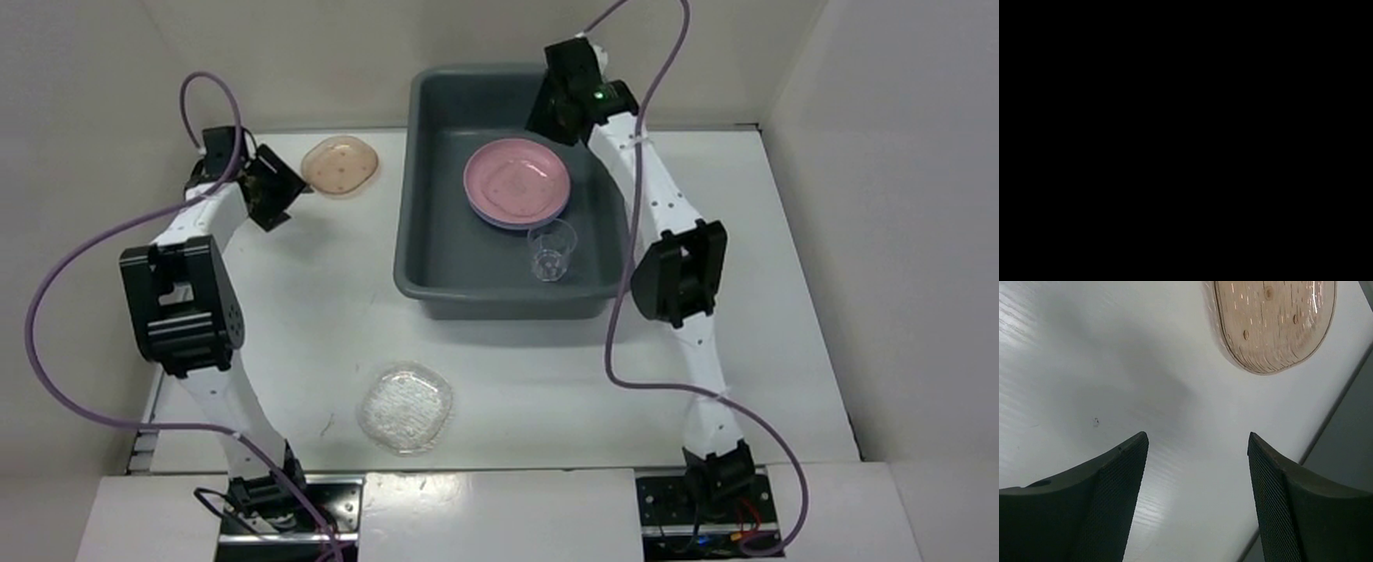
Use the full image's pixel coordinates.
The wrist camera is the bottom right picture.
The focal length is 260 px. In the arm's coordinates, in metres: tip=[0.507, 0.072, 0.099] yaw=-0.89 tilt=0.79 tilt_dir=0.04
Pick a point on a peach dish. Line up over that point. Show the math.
Peach dish: pixel (1275, 308)
Going straight down, the gripper lands at: (1151, 405)
Gap right in the image ~ 0.128 m
Gap up in the image ~ 0.083 m
Image right, in the arm's axes = (cos(yaw), sin(yaw)) = (cos(-0.89), sin(-0.89)) = (0.629, -0.777)
Image up, in the arm's axes = (-sin(yaw), cos(yaw)) = (0.777, 0.629)
Move = gap right * image right + gap up * image up = 0.128 * (0.629, -0.777) + 0.083 * (0.777, 0.629) = (0.145, -0.047) m
Target = tip + move = (0.507, 0.072) + (0.145, -0.047) = (0.652, 0.025) m
Length of the move = sqrt(0.145**2 + (-0.047)**2) = 0.152 m
Lined up before moving (within 0.02 m)? 0.152 >= 0.02, so no
